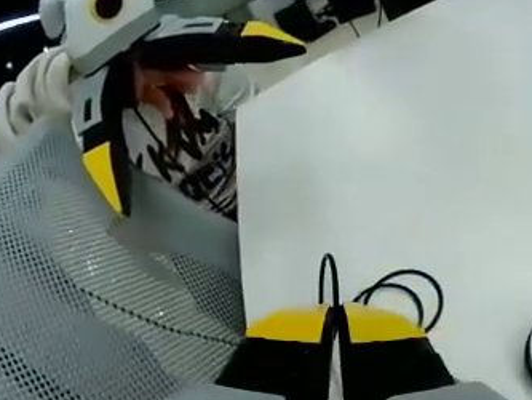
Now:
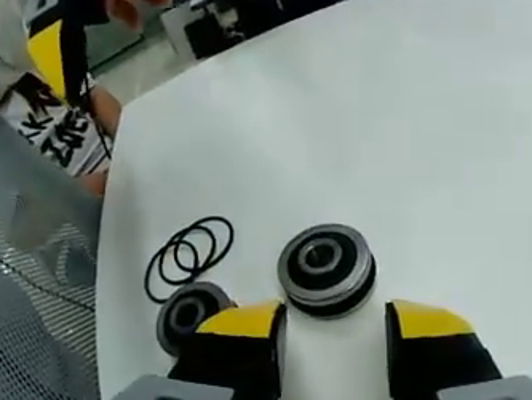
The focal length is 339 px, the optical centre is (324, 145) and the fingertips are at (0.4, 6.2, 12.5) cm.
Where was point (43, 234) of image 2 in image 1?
[164, 266]
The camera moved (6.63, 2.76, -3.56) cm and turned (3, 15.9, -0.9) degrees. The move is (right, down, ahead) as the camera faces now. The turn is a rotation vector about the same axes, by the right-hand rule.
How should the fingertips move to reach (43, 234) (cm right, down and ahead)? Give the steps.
Same point in image 1: (164, 266)
Lens distortion: too large to triangulate
Estimated depth ~ 20.1 cm
Right of the camera ~ -23.2 cm
Down from the camera ~ 7.4 cm
From the fingertips = (right, down, depth) - fingertips = (-23.2, 7.4, 20.1) - (0.4, 6.2, 12.5) = (-23.6, 1.2, 7.6) cm
If I closed now, would that point be between the fingertips? no
